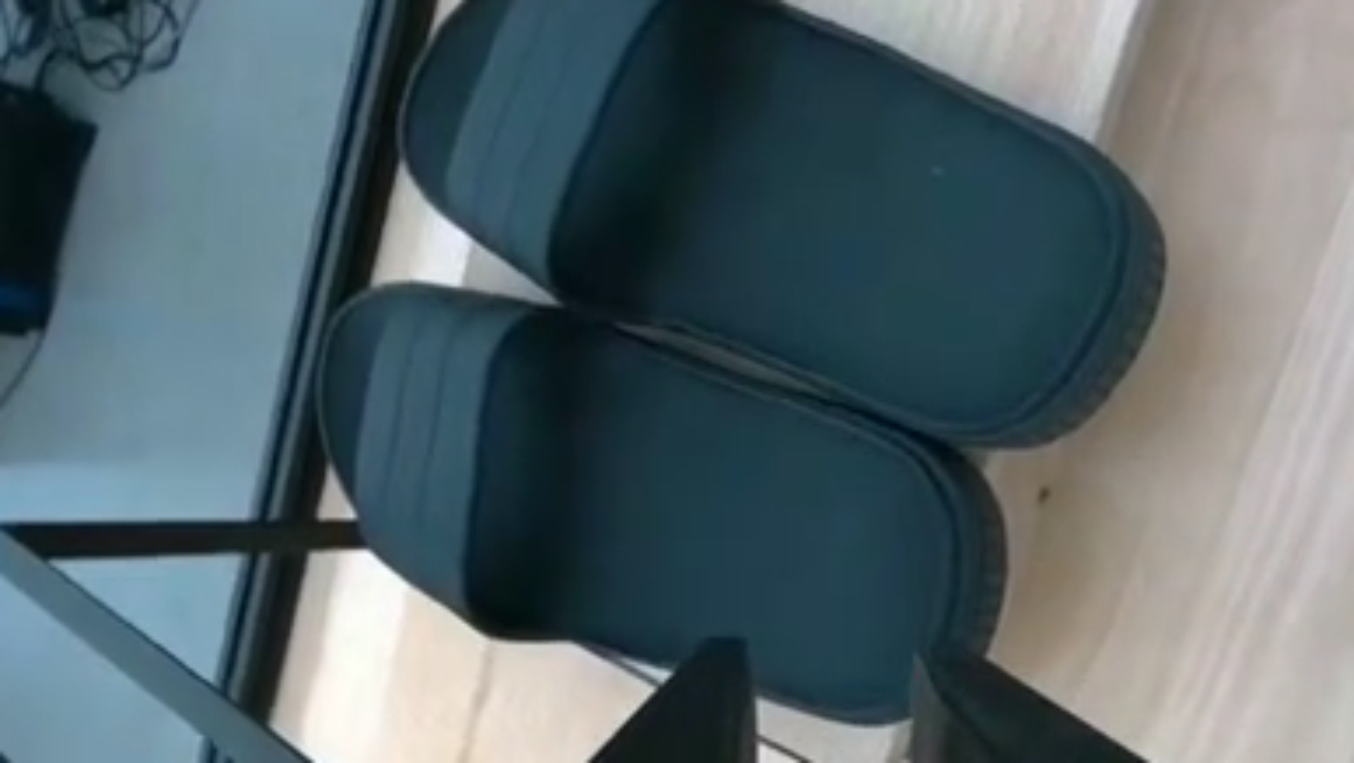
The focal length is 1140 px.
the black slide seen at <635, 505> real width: 8.2 centimeters
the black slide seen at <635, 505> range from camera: 30.7 centimeters
